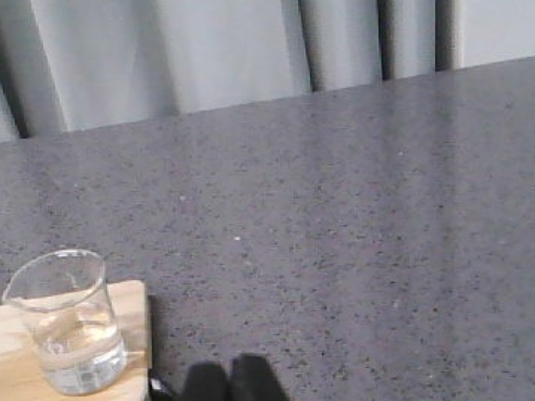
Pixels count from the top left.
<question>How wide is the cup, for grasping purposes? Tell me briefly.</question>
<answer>Somewhere near 4.2 cm.</answer>
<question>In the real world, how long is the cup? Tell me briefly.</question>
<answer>About 7.6 cm, I think.</answer>
